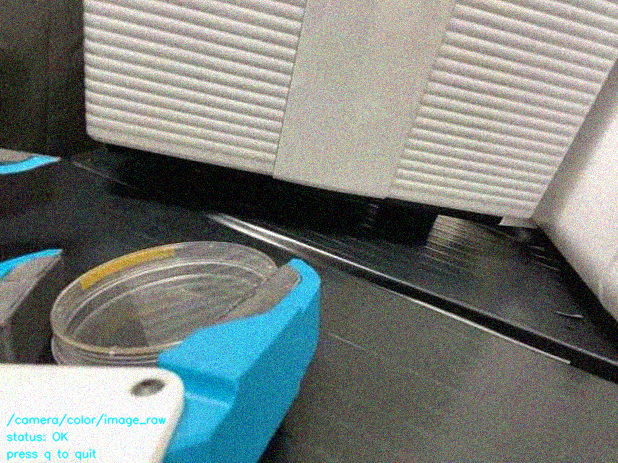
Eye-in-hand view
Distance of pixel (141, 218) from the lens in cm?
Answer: 25.2 cm.
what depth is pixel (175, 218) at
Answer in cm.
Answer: 25.8 cm.
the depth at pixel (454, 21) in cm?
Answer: 23.0 cm.
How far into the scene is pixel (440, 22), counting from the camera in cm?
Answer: 22.9 cm.
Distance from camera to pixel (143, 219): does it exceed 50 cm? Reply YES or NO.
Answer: NO.
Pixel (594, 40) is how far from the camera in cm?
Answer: 23.9 cm.
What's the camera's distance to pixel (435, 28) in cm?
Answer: 23.1 cm.
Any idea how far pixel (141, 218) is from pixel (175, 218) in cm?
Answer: 1.9 cm.
